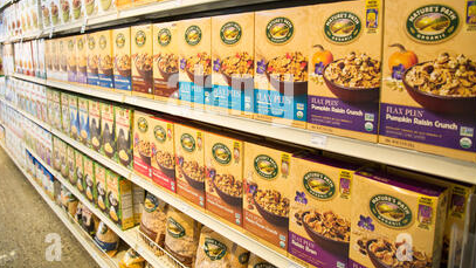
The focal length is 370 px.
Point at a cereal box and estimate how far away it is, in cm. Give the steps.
Pixel: (345, 68)
Edges: (342, 135), (350, 1)
Apparent span = sqrt((350 - 342)**2 + (135 - 1)**2) = 134 px
Actual span ~ 24.5 cm
Depth = focal length * actual span / apparent span = 370 * 24.5 / 134 = 67.6 cm
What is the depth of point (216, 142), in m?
0.953
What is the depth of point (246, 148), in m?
0.883
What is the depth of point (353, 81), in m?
0.666
